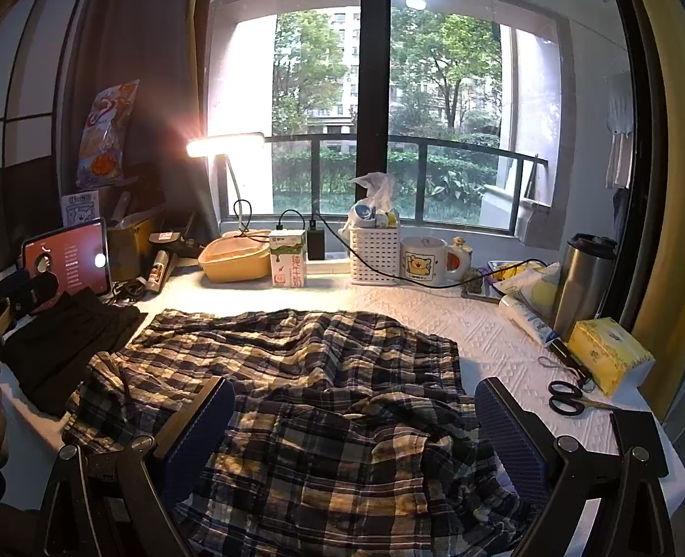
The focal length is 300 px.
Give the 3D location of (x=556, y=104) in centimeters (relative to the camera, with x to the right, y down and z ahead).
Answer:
(153.0, -131.1, 147.3)

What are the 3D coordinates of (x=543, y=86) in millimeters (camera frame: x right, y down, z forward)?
(1541, -1553, 1571)

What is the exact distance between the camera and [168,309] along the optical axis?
483mm

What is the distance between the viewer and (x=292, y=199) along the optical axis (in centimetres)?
223.5

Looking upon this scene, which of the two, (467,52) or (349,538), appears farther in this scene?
(467,52)

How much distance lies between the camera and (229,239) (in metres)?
0.643

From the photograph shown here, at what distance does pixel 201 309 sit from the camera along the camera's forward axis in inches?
19.48

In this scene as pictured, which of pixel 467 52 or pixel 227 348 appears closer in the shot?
pixel 227 348

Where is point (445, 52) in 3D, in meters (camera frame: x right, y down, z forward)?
(0.879, -2.032, 1.964)

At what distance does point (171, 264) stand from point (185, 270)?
69mm

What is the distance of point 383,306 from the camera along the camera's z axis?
0.512m

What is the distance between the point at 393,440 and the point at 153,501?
0.182m

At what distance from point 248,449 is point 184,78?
0.717 m

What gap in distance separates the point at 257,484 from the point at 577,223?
7.765 ft

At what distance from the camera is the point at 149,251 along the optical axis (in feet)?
1.985

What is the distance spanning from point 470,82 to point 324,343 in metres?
2.786

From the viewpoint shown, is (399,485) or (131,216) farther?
(131,216)

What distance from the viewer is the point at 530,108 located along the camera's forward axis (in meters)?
1.831

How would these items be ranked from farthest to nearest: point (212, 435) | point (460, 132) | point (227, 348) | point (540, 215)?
point (460, 132), point (540, 215), point (227, 348), point (212, 435)

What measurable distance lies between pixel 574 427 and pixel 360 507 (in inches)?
10.04

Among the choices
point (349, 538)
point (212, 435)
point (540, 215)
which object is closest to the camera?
point (212, 435)

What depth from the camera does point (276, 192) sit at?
2.224 meters

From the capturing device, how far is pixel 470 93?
2114 mm
